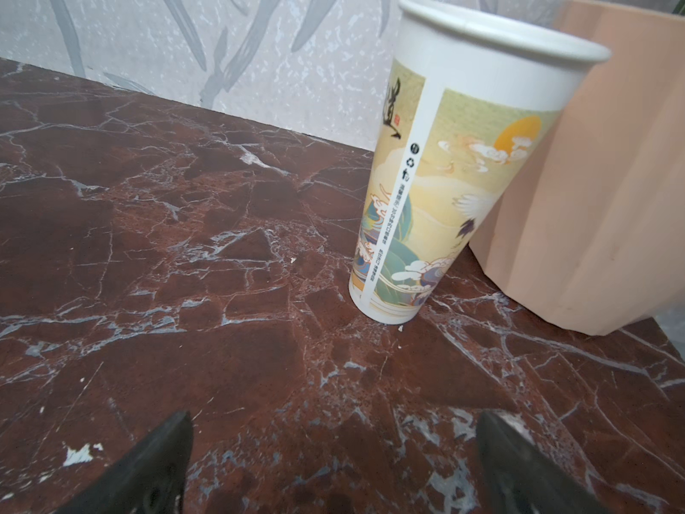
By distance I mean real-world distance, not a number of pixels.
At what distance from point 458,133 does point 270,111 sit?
39.1 cm

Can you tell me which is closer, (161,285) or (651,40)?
(651,40)

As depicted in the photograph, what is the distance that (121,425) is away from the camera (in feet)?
0.478

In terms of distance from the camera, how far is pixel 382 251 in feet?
0.596

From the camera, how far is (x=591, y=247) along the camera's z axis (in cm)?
19.7

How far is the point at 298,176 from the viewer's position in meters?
0.342

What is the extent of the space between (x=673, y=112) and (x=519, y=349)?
15.9cm

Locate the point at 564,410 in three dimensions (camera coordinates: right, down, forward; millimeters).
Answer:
(151, 98, 202)

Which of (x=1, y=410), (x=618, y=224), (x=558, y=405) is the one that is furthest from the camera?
(x=558, y=405)

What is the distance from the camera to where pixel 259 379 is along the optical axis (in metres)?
0.176

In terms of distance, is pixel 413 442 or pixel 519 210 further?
pixel 519 210

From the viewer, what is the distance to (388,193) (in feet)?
0.516

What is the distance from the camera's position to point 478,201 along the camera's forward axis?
5.67 inches

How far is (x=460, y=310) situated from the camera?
0.246 meters

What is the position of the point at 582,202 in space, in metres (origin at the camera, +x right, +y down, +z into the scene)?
(0.151, -0.032, 0.189)

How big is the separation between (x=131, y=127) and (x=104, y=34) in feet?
0.596

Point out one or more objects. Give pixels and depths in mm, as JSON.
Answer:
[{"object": "pot-side cup", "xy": [442, 178], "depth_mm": 137}]

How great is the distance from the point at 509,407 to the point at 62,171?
427 mm
